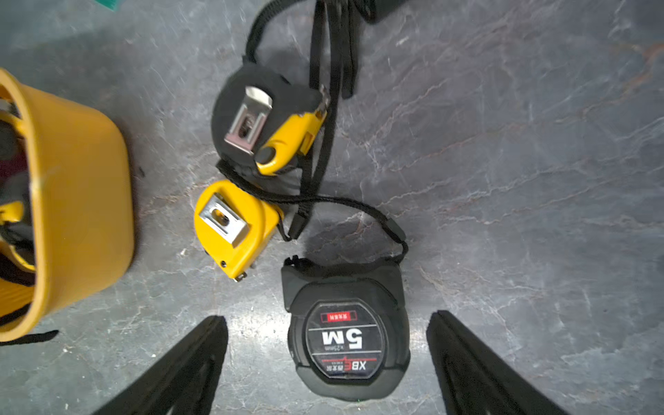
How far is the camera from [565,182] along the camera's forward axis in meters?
0.13

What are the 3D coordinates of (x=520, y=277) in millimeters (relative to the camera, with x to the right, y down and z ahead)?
(117, 43, 140)

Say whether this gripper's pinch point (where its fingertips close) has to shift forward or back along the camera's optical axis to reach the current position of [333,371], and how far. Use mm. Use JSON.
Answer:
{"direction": "forward", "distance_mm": 29}

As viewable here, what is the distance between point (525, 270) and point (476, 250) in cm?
2.8

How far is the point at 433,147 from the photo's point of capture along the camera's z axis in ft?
0.48

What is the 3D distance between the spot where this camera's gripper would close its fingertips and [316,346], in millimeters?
40

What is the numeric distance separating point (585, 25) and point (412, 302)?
177 mm

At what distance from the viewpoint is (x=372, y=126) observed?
0.15 meters

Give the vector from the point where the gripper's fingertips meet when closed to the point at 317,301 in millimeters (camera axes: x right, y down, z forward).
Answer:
(-6, 1, 33)

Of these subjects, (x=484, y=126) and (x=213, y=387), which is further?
(x=484, y=126)

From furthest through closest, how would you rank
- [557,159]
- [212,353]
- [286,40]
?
[286,40], [557,159], [212,353]

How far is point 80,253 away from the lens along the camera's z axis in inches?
6.20

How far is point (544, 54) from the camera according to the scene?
0.13 meters

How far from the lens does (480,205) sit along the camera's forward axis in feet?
0.47

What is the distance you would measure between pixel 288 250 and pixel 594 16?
0.22m

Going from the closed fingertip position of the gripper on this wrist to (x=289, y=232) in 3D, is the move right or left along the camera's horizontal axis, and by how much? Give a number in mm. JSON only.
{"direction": "left", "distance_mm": 27}

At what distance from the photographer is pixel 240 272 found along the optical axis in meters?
0.17

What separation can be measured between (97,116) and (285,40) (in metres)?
0.16

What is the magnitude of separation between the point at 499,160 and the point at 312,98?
11.7cm

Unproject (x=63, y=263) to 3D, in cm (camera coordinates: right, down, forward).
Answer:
(-16.7, 3.7, 14.8)

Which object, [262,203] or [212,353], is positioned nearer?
[212,353]

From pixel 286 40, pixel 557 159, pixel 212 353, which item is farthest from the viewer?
pixel 286 40

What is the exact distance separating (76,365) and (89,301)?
2.59 inches

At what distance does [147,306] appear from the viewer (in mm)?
205

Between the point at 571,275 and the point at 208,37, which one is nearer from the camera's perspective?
the point at 571,275

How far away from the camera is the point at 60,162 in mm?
146

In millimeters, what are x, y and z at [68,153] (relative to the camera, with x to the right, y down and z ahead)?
(-168, -29, 151)
